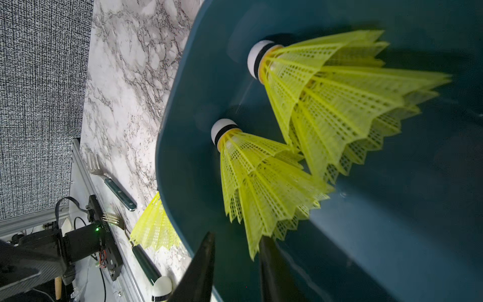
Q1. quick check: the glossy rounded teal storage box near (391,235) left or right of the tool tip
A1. Right.

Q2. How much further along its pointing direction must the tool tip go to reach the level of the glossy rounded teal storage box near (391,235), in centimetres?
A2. 0.7 centimetres.

